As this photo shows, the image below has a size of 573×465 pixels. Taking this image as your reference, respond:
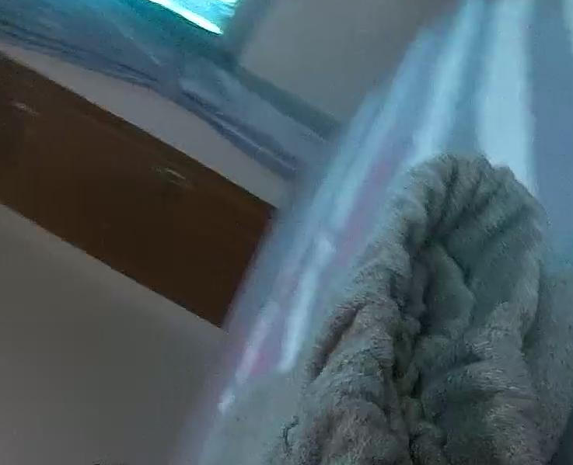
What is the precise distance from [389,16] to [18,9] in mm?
1239

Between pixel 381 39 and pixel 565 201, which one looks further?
pixel 381 39

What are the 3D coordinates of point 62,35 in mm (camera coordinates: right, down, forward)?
(-769, -694, 1805)

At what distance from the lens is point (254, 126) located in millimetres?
1847

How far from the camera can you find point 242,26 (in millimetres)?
1810

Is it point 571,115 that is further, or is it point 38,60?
point 38,60

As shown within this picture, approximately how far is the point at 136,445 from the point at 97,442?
17.5 cm

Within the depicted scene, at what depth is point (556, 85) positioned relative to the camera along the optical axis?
365 millimetres

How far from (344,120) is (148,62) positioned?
2.203 ft

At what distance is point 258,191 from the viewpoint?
2.18 m

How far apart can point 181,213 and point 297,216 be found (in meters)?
1.22

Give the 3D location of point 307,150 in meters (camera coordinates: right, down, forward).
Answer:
(0.061, -0.261, 1.853)

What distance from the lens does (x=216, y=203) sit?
226.4 centimetres

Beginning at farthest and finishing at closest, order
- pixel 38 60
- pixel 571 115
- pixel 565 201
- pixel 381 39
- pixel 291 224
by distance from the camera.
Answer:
pixel 38 60
pixel 381 39
pixel 291 224
pixel 571 115
pixel 565 201

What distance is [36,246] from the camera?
2.66 metres

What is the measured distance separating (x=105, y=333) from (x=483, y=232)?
8.632ft

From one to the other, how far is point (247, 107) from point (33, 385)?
4.869 ft

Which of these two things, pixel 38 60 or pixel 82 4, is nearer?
pixel 82 4

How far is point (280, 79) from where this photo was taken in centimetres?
188.0

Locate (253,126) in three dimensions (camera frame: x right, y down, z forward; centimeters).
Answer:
(-11.3, -34.1, 184.8)

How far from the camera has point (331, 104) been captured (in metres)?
1.87

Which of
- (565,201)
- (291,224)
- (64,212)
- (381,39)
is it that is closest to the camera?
(565,201)

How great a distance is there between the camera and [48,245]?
2.69m
